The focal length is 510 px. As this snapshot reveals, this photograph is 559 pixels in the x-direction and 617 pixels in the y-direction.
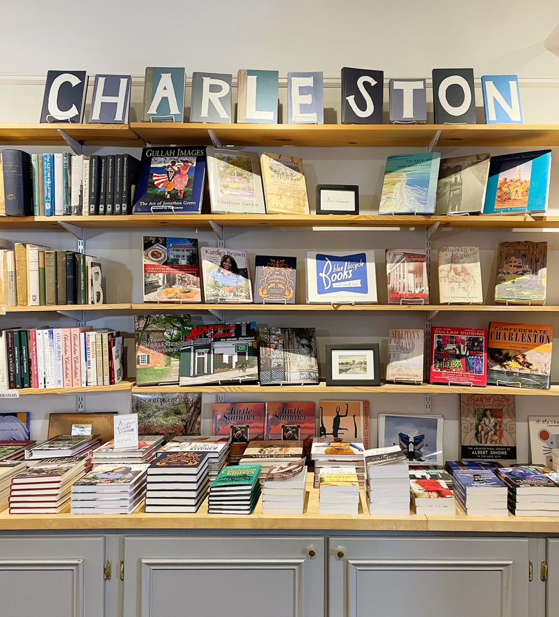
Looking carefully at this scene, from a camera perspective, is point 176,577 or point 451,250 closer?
point 176,577

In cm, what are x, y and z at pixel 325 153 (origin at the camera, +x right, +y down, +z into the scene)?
(21, -72, 237)

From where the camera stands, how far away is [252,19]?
2379 millimetres

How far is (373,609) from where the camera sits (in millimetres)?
1829

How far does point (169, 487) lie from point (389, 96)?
187cm

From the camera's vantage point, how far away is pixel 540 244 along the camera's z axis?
2.21 metres

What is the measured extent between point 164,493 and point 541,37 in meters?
2.58

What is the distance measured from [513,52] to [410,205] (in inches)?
36.9

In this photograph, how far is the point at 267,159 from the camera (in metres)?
2.20

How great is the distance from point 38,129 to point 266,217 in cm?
104

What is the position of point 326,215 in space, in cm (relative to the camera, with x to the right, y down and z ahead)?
(20, -39, 213)

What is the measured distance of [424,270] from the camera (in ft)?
7.26

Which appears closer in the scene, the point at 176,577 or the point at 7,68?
the point at 176,577

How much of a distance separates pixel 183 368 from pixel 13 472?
77cm

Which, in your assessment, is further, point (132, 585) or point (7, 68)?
point (7, 68)

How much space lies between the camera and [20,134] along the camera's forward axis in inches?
87.7

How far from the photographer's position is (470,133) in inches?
84.1

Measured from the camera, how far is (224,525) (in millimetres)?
1846

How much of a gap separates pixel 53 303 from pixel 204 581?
1.25m

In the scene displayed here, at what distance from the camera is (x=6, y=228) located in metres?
2.36

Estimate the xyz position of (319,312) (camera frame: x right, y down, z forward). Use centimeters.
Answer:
(18, 2, 237)
